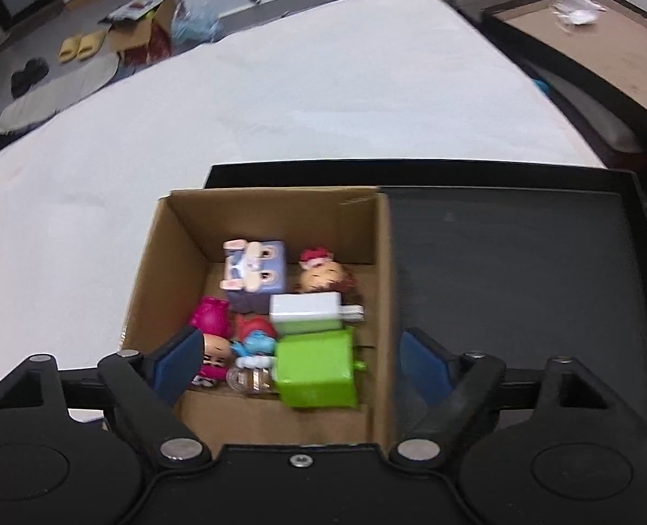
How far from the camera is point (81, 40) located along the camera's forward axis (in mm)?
1449

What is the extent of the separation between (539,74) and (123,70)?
145.9 cm

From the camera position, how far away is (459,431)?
0.07 meters

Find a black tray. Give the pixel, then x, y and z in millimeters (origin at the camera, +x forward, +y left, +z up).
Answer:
(534,269), at (307, -178, -8)

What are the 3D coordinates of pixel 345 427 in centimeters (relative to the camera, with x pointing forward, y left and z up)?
(25.9, -1.6, -11.3)

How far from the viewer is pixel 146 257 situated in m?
0.24

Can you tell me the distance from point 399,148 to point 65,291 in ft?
1.24

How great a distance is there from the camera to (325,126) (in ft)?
1.36

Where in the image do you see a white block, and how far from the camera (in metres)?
[307,307], 0.270 metres

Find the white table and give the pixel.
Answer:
[290, 96]

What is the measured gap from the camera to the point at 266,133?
0.42 metres

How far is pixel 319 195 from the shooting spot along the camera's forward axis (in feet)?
0.85

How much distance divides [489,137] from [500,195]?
0.08 metres

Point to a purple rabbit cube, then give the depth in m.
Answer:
[256, 266], 0.287 m

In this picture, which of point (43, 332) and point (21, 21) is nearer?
point (43, 332)

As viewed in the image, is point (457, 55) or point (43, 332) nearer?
point (43, 332)

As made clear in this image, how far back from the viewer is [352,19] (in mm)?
508

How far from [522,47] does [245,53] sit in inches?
15.62

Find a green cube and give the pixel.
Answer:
(316, 369)

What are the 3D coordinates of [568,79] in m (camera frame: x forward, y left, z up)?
(0.426, -0.333, 0.237)

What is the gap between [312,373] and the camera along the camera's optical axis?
0.24 meters

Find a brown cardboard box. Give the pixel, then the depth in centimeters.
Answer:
(160,269), 25.7 centimeters
